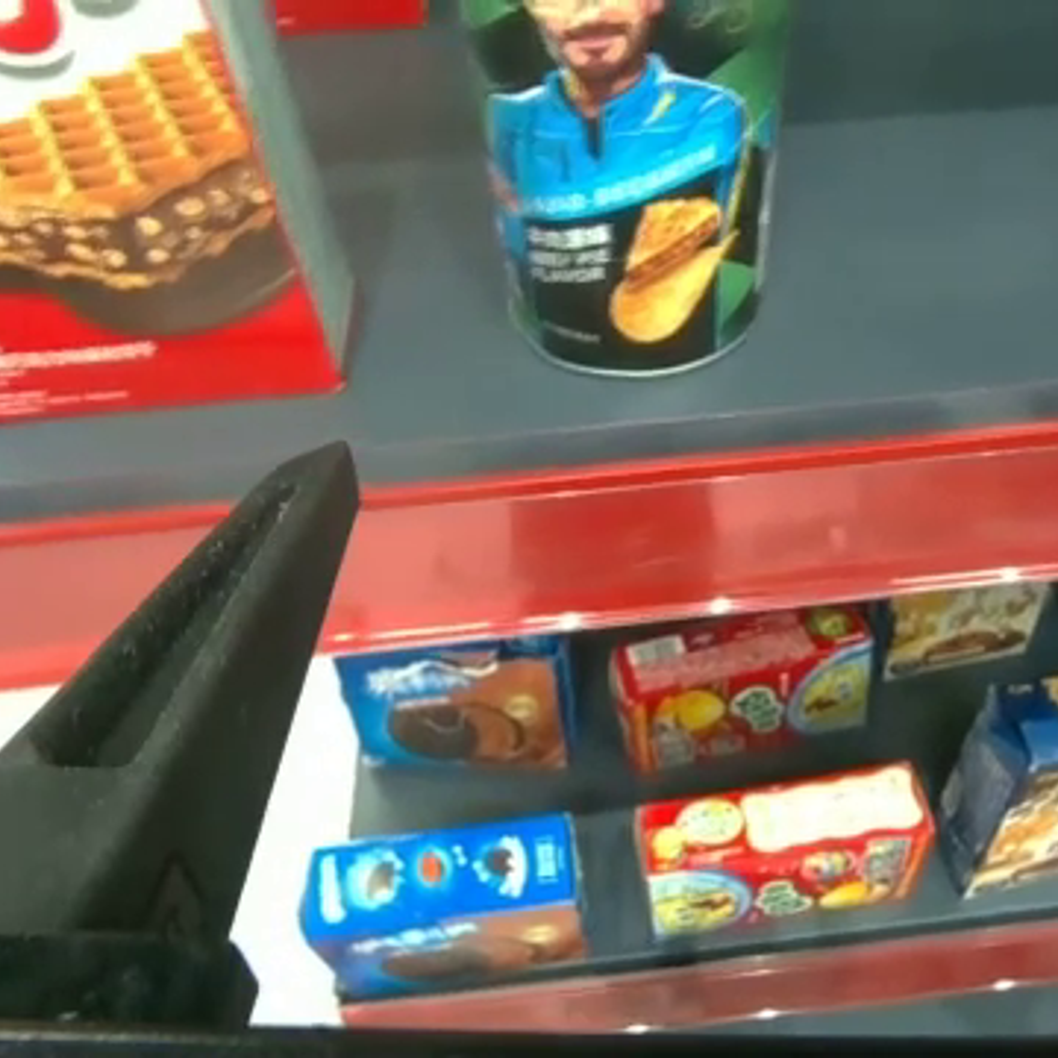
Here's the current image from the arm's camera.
1. With col = int(2 * x / width), which index would the wafer box at (x=36, y=201) get, column 1 or column 0? Format: JSON
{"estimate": "column 0"}
2. Trimming one side off the image so that the wafer box at (x=36, y=201) is cut out, which side goes, the left or right? Format: JSON
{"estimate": "left"}
